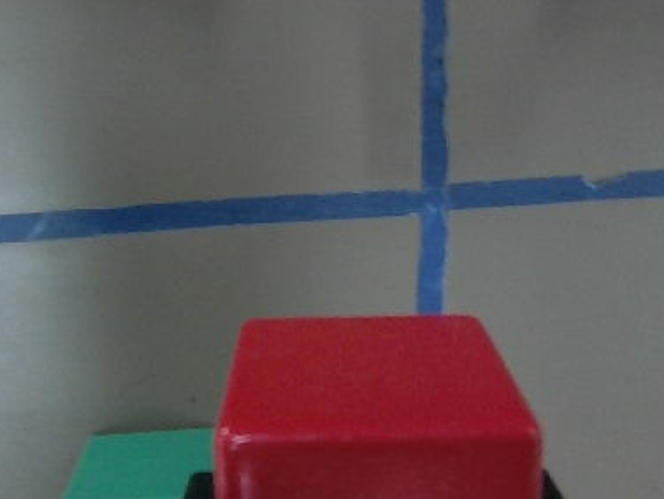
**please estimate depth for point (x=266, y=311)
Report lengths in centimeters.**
29.3

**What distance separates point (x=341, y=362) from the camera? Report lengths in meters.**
0.155

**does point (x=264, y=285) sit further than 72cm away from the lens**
no

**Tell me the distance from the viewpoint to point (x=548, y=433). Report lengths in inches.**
12.5

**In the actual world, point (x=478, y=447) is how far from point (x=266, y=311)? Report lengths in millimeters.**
170

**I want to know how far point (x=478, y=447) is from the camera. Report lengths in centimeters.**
13.0

